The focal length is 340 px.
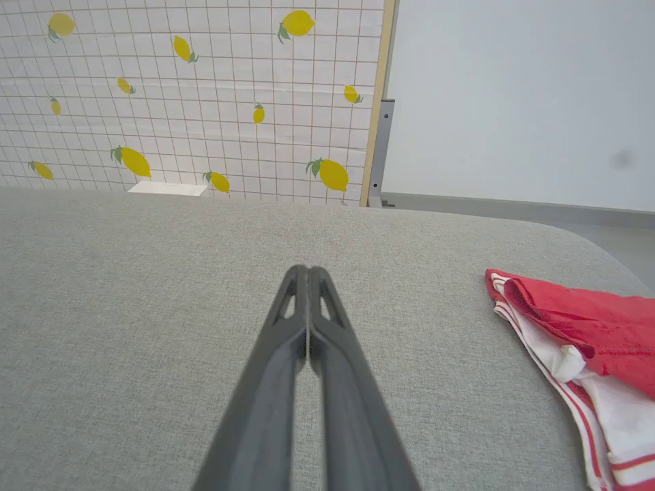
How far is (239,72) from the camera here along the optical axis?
802 mm

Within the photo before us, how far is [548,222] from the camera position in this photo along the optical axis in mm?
1153

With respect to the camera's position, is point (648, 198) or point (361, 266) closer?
point (361, 266)

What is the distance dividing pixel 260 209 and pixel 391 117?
0.683m

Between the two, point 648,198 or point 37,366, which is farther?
point 648,198

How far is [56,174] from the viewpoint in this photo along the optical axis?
3.253 ft

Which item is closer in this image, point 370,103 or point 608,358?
point 608,358

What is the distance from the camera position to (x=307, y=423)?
20.8 centimetres

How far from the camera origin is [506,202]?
1.127 meters

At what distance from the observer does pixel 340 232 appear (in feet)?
1.314

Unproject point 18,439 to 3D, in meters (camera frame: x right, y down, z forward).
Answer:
(-0.191, 0.121, 0.187)

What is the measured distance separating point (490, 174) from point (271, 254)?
945 millimetres

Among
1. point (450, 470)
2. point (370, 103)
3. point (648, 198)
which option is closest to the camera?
point (450, 470)

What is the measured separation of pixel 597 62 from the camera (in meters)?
0.888

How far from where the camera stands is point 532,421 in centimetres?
22.8

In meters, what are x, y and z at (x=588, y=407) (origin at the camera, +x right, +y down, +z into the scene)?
(0.170, 0.105, 0.230)

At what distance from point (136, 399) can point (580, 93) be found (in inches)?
46.65

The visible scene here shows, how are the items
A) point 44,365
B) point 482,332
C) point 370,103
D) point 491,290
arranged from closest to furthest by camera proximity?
point 44,365
point 482,332
point 491,290
point 370,103

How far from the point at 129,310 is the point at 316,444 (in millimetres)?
184

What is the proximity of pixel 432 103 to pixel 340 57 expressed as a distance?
0.329 metres

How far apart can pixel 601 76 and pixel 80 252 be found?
1.206m

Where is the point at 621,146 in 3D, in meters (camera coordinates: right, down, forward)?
(0.827, -0.281, 1.002)

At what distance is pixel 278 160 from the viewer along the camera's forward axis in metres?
0.922
